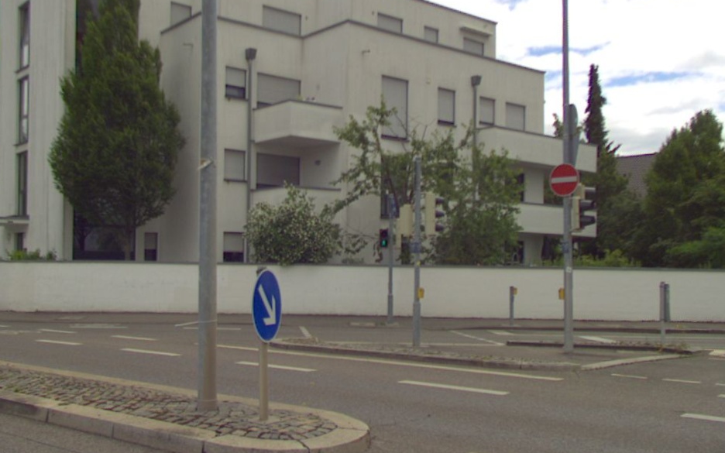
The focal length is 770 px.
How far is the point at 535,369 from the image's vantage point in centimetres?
1195

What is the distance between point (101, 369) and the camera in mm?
10918

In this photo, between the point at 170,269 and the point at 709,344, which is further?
the point at 170,269

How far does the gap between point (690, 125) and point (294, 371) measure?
30.6 meters

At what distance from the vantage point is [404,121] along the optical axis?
29450 millimetres

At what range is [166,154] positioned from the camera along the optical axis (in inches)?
1100

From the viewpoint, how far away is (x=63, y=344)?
14.4m

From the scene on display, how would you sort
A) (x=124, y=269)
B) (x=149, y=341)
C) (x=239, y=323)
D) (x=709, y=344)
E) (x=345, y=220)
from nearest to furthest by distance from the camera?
(x=149, y=341) → (x=709, y=344) → (x=239, y=323) → (x=124, y=269) → (x=345, y=220)

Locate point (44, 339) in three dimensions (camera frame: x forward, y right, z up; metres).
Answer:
(15.60, -6.67, -2.31)

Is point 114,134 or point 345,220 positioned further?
point 345,220

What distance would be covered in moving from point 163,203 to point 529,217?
50.2 ft

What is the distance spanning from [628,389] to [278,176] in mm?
19873

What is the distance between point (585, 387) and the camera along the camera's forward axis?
10.1m

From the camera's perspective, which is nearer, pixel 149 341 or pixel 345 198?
pixel 149 341

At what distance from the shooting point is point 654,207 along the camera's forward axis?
35.9 metres

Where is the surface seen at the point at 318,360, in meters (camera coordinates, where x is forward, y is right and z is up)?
(12.74, -0.74, -2.16)

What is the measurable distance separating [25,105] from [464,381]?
25.6 metres

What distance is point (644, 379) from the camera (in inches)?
438

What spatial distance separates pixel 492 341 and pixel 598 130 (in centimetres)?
3792

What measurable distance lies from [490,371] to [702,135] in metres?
28.0

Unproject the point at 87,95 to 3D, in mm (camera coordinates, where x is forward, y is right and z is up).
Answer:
(24550, -8993, 4144)

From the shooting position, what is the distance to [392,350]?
1360cm

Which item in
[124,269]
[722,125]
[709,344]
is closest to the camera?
[709,344]
